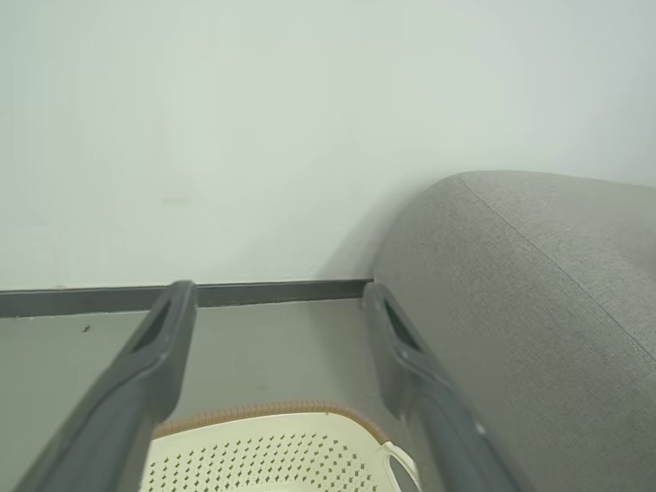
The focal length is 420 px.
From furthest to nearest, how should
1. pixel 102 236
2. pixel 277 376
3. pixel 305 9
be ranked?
1. pixel 277 376
2. pixel 102 236
3. pixel 305 9

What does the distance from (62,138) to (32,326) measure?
284mm

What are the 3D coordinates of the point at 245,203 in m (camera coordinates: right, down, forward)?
(-0.115, -0.059, 0.591)

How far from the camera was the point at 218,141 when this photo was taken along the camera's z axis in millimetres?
515

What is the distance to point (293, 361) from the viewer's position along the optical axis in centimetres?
65.6

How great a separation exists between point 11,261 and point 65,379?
0.171 metres

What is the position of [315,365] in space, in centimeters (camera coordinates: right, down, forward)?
(-1.9, 19.4, 66.6)

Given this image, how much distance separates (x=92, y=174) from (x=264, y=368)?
0.365 metres

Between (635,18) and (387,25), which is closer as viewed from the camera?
(387,25)

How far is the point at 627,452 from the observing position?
0.389 metres

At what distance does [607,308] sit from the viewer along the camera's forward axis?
444 mm

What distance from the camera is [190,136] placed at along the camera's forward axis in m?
0.496

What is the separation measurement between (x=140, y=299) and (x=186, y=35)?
379 millimetres

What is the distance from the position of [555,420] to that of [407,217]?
0.324 metres

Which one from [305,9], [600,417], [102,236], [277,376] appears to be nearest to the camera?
[600,417]

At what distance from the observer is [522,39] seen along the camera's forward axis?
0.593 meters

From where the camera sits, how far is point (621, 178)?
887mm

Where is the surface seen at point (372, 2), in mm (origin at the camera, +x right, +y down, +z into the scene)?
(48, -267, 485)

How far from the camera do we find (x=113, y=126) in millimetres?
450

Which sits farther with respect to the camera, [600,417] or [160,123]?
[160,123]

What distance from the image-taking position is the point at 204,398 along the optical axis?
1.802 ft

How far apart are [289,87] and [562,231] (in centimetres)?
36.2

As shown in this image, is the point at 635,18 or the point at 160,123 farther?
the point at 635,18
